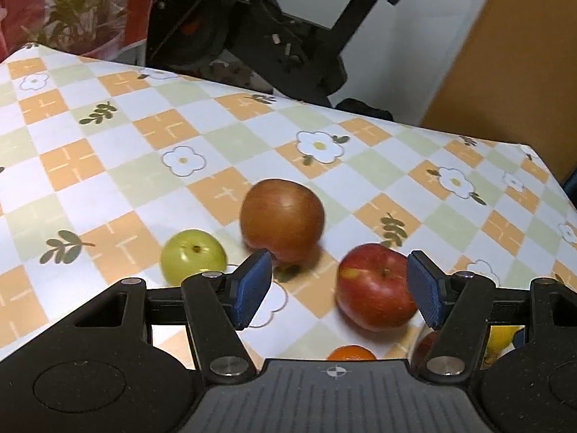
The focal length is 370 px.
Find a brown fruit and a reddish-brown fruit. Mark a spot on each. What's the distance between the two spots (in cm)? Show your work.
Brown fruit: at (283, 218), depth ≈ 25.2 cm
Reddish-brown fruit: at (373, 296), depth ≈ 23.0 cm
Gap across the image ≈ 7.8 cm
Depth gap = 25.2 - 23.0 = 2.2 cm
Straight-line distance = √(gap across the image² + depth gap²) = √(7.8² + 2.2²) = 8.1 cm
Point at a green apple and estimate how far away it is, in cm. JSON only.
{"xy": [192, 251], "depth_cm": 21.9}
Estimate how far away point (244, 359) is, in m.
0.061
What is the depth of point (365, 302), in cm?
23.0
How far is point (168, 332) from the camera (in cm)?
20.9
